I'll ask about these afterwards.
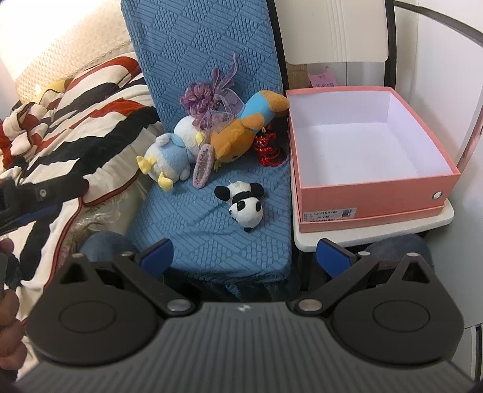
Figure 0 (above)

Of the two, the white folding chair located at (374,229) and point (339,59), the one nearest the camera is the white folding chair located at (374,229).
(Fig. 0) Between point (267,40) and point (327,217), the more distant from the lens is point (267,40).
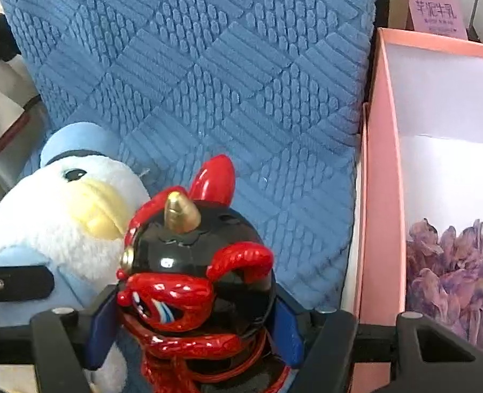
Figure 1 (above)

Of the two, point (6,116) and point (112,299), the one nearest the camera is point (112,299).
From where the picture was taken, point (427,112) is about 33 centimetres away.
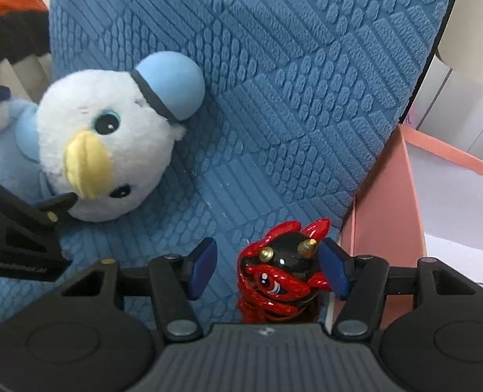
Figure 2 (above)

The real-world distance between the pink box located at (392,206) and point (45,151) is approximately 24 centimetres.
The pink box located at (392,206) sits 17 centimetres from the camera.
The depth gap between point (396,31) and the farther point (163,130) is 7 centimetres.
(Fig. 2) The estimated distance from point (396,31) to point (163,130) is 18 centimetres.
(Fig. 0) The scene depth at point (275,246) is 38 centimetres.
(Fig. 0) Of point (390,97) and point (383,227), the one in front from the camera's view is point (383,227).
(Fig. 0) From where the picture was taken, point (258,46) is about 41 centimetres away.
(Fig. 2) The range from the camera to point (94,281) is 8 centimetres.
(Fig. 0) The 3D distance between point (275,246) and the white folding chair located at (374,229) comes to 18 centimetres.
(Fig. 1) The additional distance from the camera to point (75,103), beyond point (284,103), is 6 centimetres.
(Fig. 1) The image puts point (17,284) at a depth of 16 centimetres.
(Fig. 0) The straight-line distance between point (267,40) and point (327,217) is 38 centimetres.
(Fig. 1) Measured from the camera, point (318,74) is 30 centimetres away.
